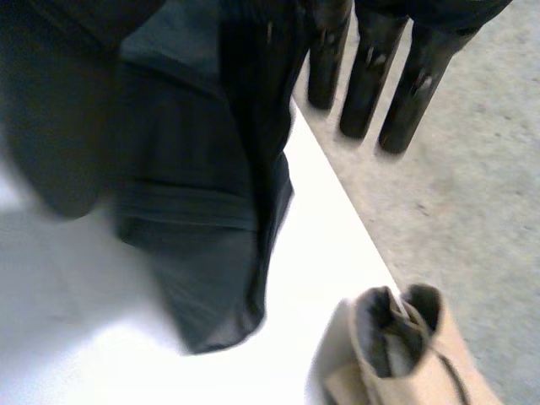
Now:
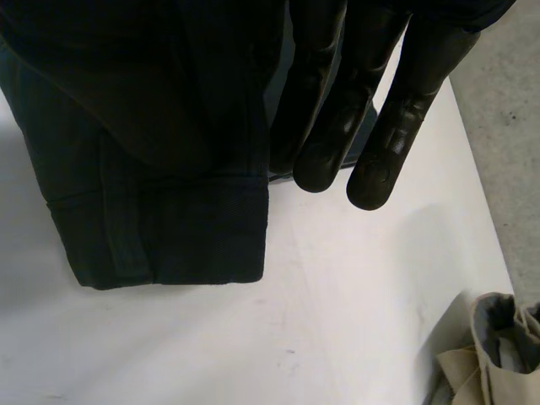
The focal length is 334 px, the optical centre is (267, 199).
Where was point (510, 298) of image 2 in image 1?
[386, 290]
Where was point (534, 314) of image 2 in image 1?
[410, 300]
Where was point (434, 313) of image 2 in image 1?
[316, 330]
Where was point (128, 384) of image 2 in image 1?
out of view
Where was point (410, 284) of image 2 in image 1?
[278, 305]
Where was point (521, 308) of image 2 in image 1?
[397, 297]
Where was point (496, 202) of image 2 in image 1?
[358, 201]
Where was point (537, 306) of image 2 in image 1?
[411, 291]
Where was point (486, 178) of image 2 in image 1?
[344, 180]
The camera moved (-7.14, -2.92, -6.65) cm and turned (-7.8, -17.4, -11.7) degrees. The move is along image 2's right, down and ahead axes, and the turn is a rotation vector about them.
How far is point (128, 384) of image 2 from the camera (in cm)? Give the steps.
Same point in image 1: out of view, so can't triangulate
Depth ~ 15.8 cm
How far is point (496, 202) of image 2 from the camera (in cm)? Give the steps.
Same point in image 1: (358, 201)
Lens distortion: small
Without the rotation = (358, 201) rotated by (7.8, 17.4, 11.7) degrees = (483, 185)
Disparity in y = 185 - 202 = -17 px
Pixels from centre = 185 - 199 = -14 px
Depth = (focal length * move down - pixels from centre * move ahead) / disparity = (334 * (-2.92) - (-14) * (-6.65)) / (-17) = (-975.28 - 93.1) / (-17) = -1068.38 / (-17) = 62.8 cm
